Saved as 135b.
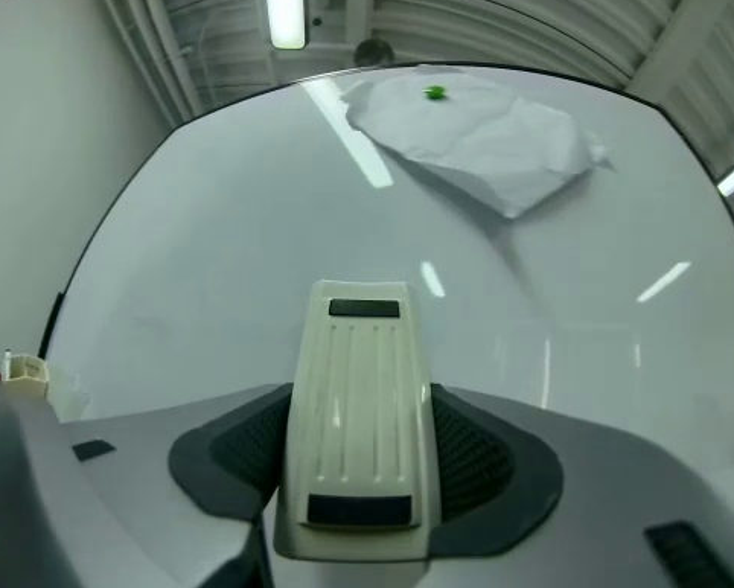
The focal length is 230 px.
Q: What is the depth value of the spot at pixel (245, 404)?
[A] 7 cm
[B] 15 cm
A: A
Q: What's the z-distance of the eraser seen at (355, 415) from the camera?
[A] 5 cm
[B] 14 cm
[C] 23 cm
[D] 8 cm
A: D
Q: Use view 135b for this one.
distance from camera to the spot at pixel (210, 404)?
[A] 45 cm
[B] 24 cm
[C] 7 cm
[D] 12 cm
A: C
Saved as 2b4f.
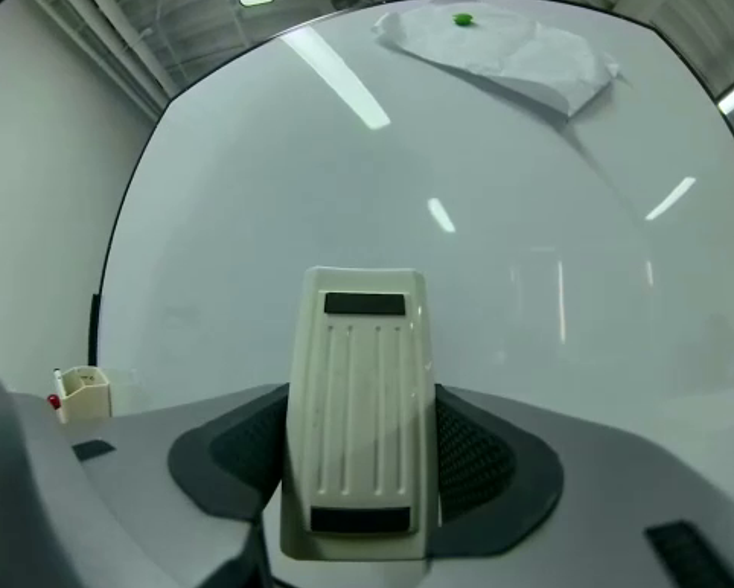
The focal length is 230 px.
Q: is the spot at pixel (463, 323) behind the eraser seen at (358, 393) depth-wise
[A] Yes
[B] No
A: A
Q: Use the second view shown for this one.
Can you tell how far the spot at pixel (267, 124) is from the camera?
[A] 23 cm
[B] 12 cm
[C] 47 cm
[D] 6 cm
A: A
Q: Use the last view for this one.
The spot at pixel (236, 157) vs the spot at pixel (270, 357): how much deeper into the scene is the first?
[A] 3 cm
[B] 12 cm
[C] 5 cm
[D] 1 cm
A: C
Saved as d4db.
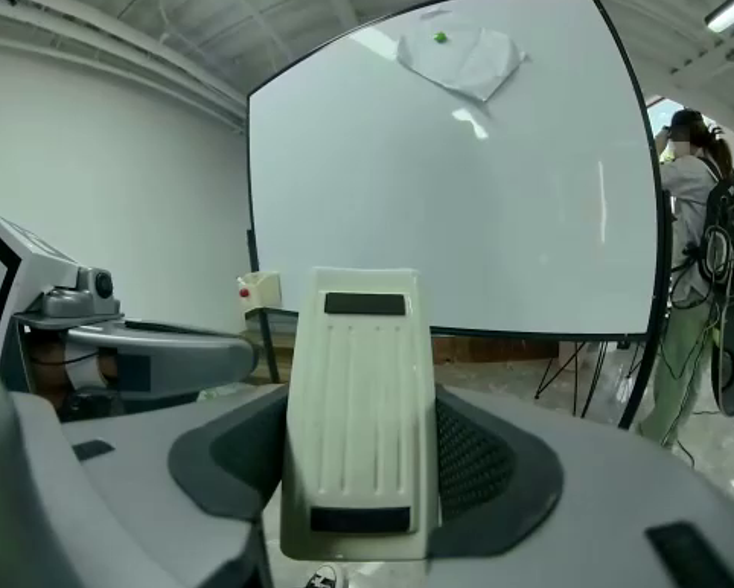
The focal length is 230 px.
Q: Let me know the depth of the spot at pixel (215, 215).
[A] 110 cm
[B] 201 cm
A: B
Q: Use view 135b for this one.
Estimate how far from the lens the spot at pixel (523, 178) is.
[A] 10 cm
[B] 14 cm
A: B
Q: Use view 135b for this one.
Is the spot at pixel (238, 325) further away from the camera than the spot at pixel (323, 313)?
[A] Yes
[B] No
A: A
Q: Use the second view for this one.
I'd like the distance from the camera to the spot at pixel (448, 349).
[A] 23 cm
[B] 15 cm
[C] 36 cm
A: B
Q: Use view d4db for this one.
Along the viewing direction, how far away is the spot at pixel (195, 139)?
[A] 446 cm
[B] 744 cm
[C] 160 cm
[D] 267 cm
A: C
